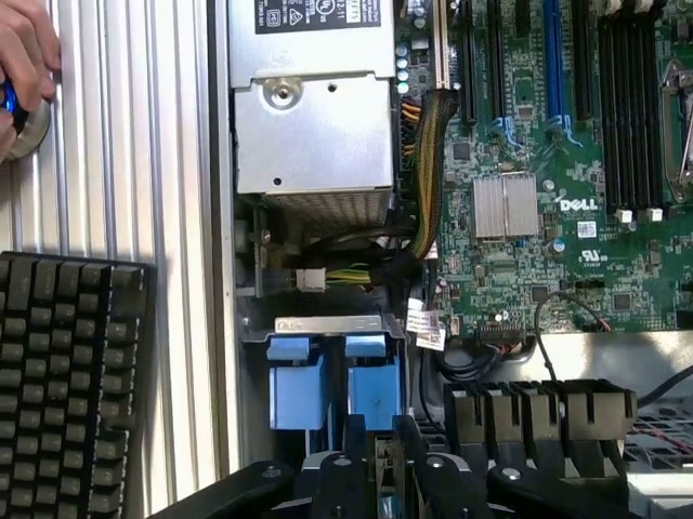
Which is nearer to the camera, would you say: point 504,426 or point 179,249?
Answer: Of the two, point 504,426 and point 179,249, the one nearest the camera is point 504,426.
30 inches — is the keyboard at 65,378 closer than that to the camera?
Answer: yes
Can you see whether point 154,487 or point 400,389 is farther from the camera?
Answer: Of point 154,487 and point 400,389, the more distant from the viewpoint is point 154,487.
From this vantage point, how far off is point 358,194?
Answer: In camera coordinates, point 358,194 has a depth of 6.9 inches.
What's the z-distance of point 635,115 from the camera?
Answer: From where the picture was taken, point 635,115 is about 11.6 inches away.
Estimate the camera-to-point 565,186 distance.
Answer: The camera sees point 565,186 at a depth of 11.9 inches.
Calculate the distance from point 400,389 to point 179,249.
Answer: The vector from point 400,389 to point 179,249 has a length of 9.4 inches.
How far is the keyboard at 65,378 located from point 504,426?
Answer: The distance separating the keyboard at 65,378 and point 504,426 is roughly 11.9 inches.
